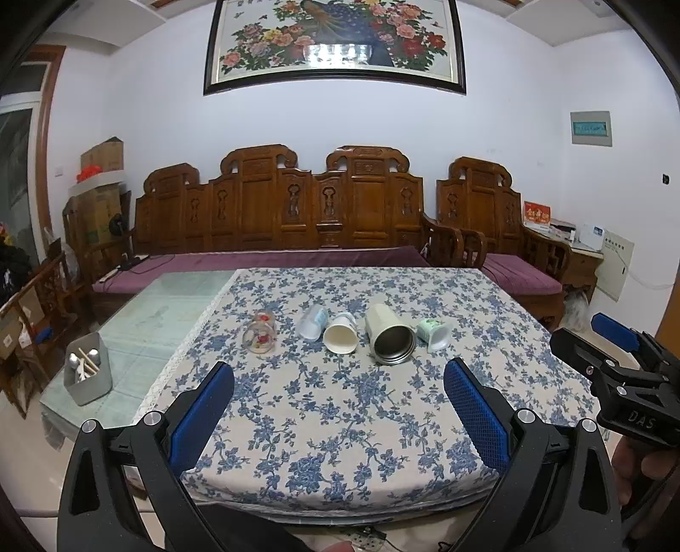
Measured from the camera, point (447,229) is 115 cm away.
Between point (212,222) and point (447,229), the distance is 143 cm.
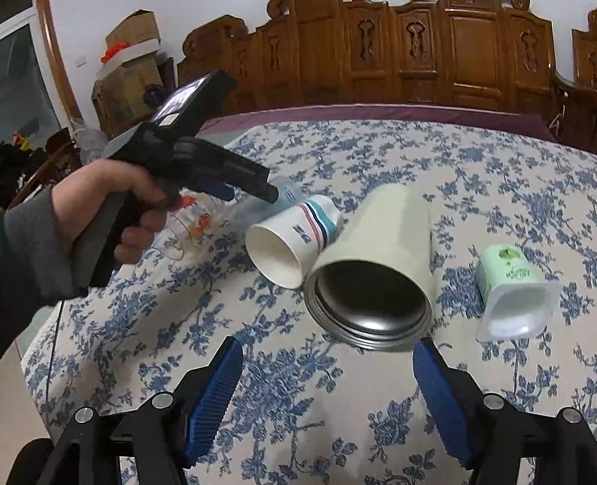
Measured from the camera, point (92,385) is 24 cm away.
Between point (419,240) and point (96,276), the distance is 25 cm.
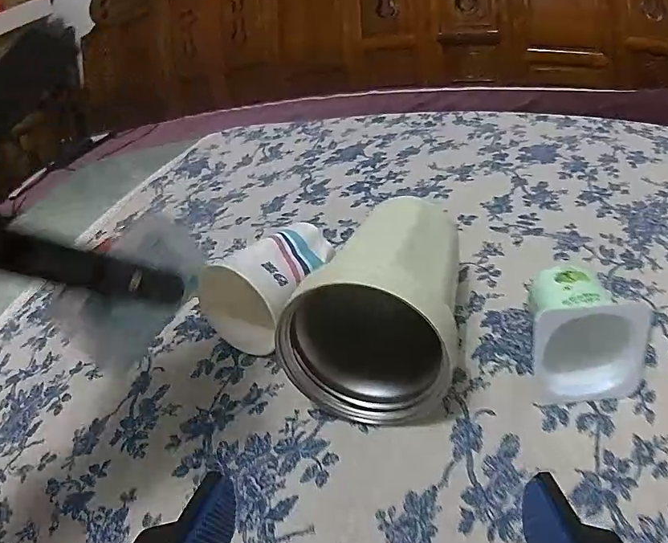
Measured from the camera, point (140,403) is 32 cm away.
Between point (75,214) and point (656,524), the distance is 83 cm.
